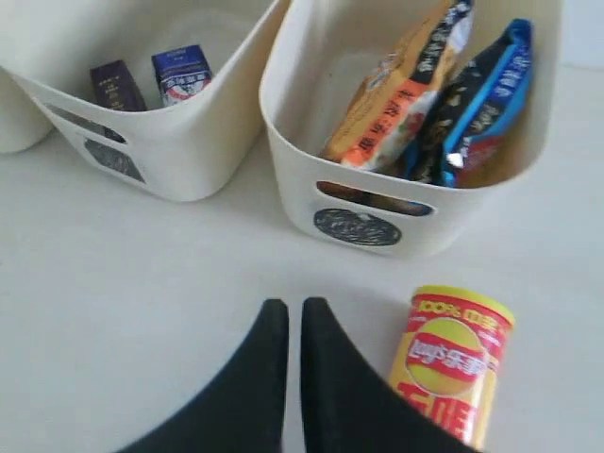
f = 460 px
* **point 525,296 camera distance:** 15.0 in.
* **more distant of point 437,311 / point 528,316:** Point 528,316.
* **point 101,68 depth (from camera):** 16.5 in.
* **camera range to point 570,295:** 15.0 in.
